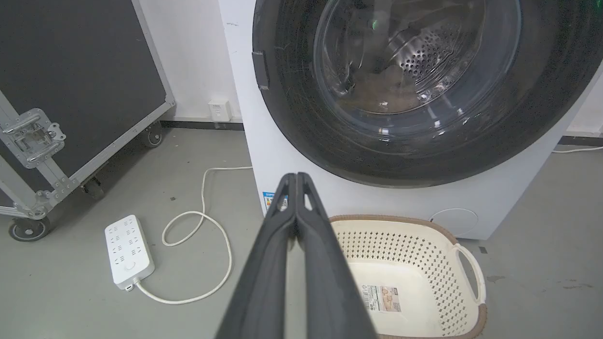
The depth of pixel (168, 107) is 113.2 cm.
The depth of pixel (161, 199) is 85.7 cm.
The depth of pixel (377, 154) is 46.1 cm.
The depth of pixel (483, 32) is 34.8 cm.
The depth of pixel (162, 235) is 72.9 cm.
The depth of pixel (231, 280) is 60.7 cm.
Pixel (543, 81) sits 32.3 cm from the camera.
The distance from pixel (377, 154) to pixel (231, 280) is 47.8 cm.
